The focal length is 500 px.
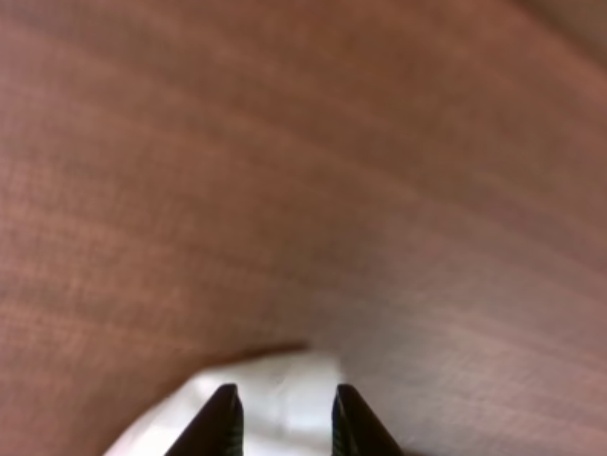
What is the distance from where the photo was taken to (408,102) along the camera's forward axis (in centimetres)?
19.1

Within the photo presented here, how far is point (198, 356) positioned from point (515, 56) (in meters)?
0.181

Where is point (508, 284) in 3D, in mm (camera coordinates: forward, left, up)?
(210, -86, -24)

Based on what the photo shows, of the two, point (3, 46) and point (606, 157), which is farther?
point (606, 157)

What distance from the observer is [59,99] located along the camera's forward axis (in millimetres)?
139

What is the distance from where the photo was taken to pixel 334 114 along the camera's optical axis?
177 mm

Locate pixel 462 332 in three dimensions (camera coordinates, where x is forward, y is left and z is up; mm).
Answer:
(198, -63, -41)

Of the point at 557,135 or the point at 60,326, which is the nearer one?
the point at 60,326

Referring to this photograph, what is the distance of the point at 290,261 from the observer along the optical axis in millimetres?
167

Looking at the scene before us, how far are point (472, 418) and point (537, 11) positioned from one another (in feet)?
0.582

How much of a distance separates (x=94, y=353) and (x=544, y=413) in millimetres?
187

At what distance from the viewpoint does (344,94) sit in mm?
179

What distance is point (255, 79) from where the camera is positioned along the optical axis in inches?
6.47

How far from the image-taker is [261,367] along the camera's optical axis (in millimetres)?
161

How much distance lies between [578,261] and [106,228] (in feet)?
0.667

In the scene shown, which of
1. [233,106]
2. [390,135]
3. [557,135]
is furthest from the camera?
[557,135]

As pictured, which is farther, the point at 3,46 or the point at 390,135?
the point at 390,135

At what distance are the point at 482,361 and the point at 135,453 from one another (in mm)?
136

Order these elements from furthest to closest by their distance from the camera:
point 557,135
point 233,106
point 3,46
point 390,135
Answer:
point 557,135 > point 390,135 > point 233,106 > point 3,46

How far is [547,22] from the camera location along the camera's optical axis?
0.226m

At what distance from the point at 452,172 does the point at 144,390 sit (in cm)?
13.8

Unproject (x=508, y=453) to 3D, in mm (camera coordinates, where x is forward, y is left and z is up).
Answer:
(206, -85, -94)

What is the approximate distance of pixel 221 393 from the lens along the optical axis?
87mm
